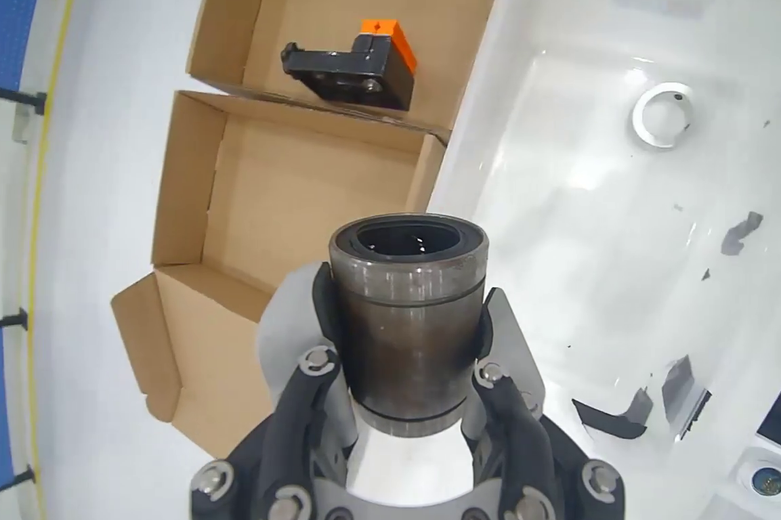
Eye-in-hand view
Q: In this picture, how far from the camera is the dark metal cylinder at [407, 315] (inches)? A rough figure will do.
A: 4 in
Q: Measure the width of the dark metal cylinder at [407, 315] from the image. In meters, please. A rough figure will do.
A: 0.04 m
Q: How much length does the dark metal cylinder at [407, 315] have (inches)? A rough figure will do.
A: 3 in
